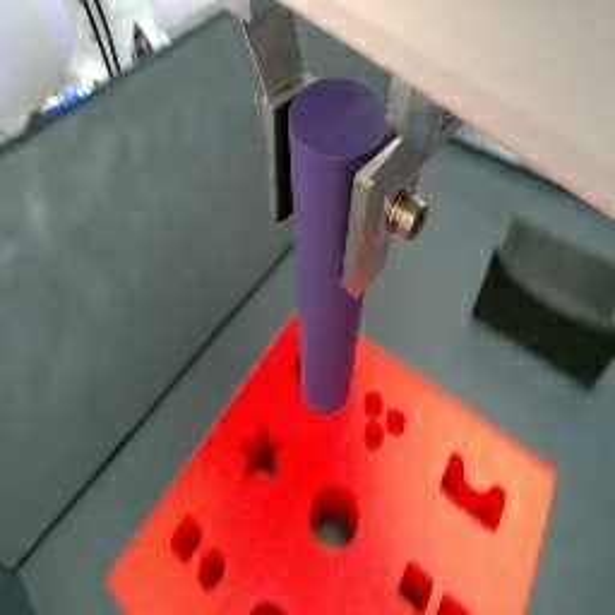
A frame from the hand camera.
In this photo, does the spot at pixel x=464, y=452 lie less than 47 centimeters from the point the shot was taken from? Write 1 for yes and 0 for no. 1
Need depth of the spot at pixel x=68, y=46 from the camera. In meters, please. I'd estimate 0.687 meters.
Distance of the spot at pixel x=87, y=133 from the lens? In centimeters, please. 34.7 centimeters, roughly.
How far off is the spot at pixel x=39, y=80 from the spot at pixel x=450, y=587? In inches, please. My estimate is 33.1 inches.
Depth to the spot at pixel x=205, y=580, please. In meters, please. About 0.258 meters.
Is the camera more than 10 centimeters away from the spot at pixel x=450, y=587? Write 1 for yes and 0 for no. 1
